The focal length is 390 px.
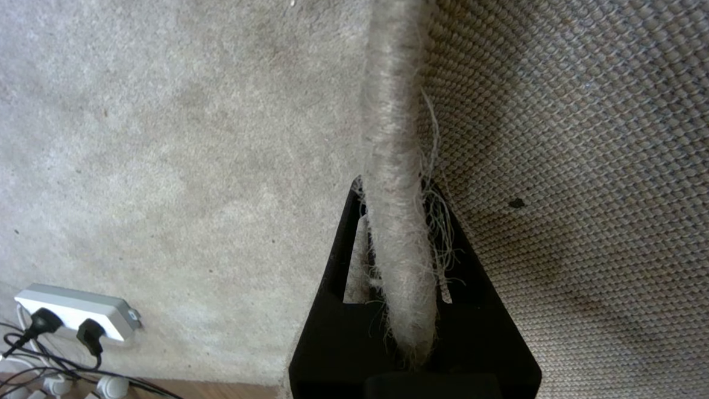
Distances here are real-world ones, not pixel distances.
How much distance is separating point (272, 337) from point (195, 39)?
349 mm

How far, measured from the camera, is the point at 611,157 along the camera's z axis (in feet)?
0.59

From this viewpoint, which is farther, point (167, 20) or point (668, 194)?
point (167, 20)

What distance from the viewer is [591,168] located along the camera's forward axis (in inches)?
7.40

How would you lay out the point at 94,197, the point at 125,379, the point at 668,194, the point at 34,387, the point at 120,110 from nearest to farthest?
the point at 668,194
the point at 120,110
the point at 94,197
the point at 125,379
the point at 34,387

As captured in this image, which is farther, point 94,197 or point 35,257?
point 35,257

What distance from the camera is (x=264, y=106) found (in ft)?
0.96

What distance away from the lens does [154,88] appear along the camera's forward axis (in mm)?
313

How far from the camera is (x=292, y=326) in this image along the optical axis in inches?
17.80

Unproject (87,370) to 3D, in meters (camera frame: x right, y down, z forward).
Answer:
(-0.516, 0.332, 0.749)

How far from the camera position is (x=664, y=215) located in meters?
0.18

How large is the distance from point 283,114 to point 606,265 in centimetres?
22.6

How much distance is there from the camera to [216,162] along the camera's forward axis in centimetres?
33.9

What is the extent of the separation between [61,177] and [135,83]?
0.633 ft

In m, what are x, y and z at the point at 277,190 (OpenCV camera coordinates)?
(-0.066, -0.008, 0.336)

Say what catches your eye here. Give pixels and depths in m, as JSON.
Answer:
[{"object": "white power strip", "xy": [76, 309], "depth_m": 0.547}]

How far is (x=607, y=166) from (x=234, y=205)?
295 millimetres

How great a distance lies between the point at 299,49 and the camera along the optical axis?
256 millimetres
